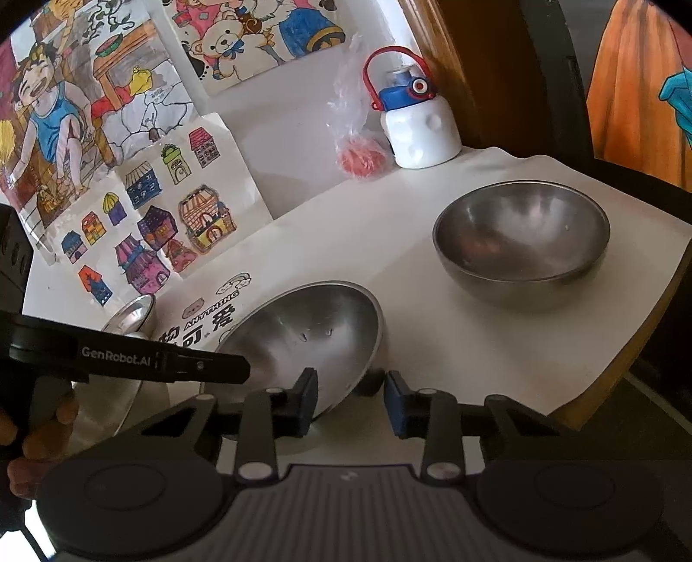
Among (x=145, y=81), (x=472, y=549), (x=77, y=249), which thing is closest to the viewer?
(x=472, y=549)

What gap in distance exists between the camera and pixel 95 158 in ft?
1.142

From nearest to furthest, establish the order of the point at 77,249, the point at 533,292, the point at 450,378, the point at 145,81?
the point at 533,292
the point at 450,378
the point at 145,81
the point at 77,249

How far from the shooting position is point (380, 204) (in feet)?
1.337

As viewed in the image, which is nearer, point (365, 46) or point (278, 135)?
point (365, 46)

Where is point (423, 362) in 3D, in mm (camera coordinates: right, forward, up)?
(47, 200, -39)

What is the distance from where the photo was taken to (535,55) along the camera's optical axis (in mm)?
403

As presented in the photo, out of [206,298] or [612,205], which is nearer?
[612,205]

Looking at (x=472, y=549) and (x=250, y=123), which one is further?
(x=250, y=123)

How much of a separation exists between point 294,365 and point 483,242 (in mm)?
162

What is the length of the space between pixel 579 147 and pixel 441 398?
667 millimetres

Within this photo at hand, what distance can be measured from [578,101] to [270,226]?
0.622 metres

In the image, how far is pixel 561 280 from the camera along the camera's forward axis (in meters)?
0.148

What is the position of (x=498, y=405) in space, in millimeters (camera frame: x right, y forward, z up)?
(42, 81, -30)

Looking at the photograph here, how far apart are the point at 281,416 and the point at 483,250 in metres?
0.192

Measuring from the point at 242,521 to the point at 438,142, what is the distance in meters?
0.480

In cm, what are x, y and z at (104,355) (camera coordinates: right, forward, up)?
(-10.3, 10.3, -2.3)

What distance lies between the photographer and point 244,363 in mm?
192

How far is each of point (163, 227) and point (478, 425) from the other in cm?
52.8

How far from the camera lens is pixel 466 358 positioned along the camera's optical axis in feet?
0.613

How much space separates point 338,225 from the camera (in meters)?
0.406

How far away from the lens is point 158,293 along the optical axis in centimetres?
49.5

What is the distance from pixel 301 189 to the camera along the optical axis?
0.524 m
